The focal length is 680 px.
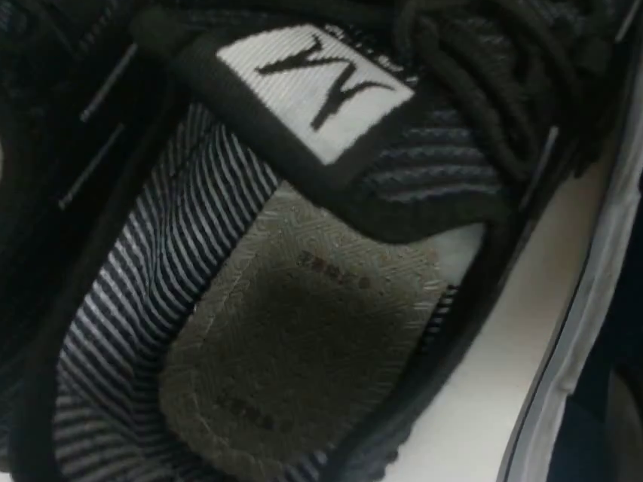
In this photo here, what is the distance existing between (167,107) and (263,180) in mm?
44

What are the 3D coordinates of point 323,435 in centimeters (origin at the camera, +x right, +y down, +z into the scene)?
(0.1, 5.5, 19.2)

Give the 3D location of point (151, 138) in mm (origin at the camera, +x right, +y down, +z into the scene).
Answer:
(-39, -23, 164)

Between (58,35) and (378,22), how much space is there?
76mm

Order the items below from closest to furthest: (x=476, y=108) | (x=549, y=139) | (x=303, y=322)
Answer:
(x=476, y=108)
(x=549, y=139)
(x=303, y=322)

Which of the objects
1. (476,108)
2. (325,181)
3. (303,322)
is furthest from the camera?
(303,322)

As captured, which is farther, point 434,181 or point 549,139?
point 549,139

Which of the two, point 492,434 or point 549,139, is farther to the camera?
point 492,434

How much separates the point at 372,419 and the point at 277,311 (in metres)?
0.067

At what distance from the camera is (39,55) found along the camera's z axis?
16.3cm

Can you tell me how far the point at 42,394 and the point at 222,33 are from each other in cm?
8.1

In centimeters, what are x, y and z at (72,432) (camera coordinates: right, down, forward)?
(-4.9, 3.8, 14.3)

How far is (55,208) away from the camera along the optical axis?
0.167m

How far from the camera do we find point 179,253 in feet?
0.616

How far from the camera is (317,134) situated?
0.375 feet

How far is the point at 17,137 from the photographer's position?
160 millimetres

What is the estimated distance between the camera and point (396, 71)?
134 millimetres

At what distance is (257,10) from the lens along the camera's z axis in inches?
5.32

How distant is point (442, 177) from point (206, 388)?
0.104 m

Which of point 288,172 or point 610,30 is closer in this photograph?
point 288,172

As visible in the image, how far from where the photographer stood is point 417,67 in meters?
0.138

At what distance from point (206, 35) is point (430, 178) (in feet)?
0.149

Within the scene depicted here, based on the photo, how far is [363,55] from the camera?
0.435 feet
